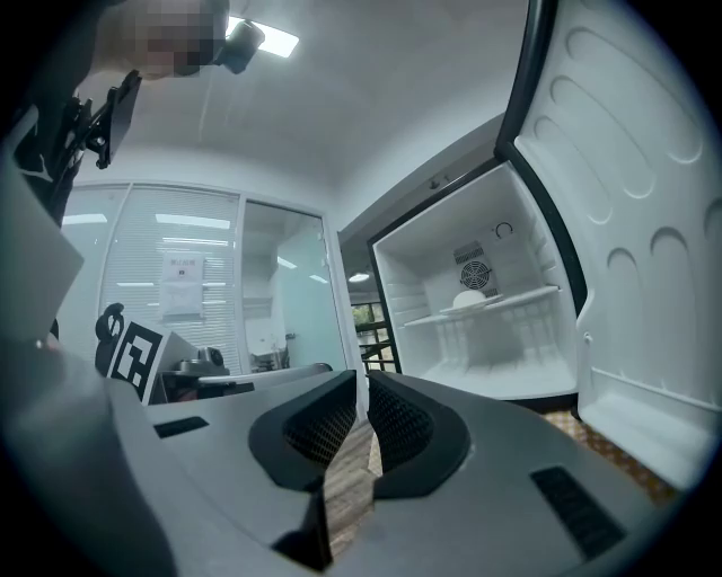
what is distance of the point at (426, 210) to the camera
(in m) 0.35 m
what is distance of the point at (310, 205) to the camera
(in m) 1.86 m
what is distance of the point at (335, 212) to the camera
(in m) 2.09 m
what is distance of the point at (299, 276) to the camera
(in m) 1.77 m
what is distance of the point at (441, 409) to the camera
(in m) 0.06 m
